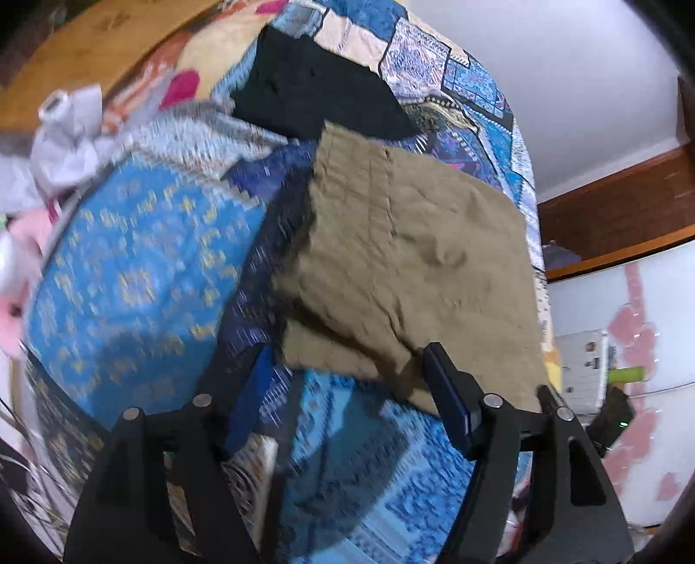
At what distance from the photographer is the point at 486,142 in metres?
0.37

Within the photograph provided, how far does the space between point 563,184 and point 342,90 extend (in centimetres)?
252.8

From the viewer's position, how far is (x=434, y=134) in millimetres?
291

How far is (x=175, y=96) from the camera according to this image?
0.629ft

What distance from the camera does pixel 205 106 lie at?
8.18 inches

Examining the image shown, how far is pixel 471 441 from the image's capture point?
63mm

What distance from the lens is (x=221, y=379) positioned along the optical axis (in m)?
0.08

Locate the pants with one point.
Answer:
(413, 260)

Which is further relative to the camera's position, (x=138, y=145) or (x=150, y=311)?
(x=138, y=145)

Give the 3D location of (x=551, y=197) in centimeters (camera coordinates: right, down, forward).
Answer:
(189.8, -77.8, 189.0)

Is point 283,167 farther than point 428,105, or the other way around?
point 428,105

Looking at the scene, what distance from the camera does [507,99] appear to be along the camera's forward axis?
1217mm

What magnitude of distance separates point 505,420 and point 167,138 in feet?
1.03

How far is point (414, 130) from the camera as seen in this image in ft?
1.20

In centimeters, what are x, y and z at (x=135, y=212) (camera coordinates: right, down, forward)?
(-17.0, -5.3, 15.6)

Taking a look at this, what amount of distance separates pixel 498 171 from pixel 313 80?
1.151ft

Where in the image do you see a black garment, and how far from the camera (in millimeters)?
(313, 91), 305 millimeters

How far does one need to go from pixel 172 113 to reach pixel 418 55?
595mm

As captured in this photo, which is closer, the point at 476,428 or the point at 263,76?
the point at 476,428
